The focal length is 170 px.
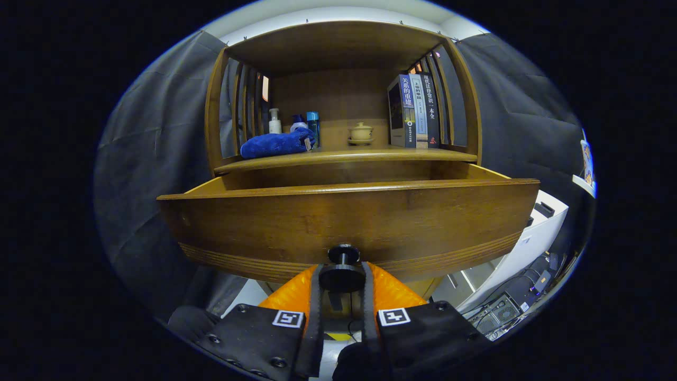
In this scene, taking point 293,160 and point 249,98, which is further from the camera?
point 249,98

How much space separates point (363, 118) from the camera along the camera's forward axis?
584mm

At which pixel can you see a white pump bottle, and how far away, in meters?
(274,121), 0.533 meters

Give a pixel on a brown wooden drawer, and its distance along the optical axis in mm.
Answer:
[349, 222], 143 mm

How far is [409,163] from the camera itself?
0.420 metres

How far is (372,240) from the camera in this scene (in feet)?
0.490

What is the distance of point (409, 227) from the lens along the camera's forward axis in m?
0.145

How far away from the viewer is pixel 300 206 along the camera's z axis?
139mm

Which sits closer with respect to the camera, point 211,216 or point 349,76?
point 211,216

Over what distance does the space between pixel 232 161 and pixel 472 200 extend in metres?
0.475

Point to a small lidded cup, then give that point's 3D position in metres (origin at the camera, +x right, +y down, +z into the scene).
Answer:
[361, 132], at (0.056, -0.235, 0.510)

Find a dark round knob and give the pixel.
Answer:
(342, 274)

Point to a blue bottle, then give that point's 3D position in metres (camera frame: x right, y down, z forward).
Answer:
(313,127), at (-0.103, -0.273, 0.538)

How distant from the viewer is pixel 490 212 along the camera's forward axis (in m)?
0.140

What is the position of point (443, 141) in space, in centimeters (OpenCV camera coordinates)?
(26.9, -17.4, 39.0)

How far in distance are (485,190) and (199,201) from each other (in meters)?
0.303

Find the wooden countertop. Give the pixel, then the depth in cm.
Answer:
[349, 156], 28.1 cm

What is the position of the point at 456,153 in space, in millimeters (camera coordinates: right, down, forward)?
(232, -103, 291)

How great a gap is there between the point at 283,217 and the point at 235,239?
0.075 meters

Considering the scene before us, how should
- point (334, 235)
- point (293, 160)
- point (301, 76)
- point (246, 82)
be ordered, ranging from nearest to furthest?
point (334, 235), point (293, 160), point (246, 82), point (301, 76)

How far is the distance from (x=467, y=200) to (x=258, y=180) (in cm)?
46.0

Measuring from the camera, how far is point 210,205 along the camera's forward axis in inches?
5.62

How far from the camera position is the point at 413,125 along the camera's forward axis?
0.394m
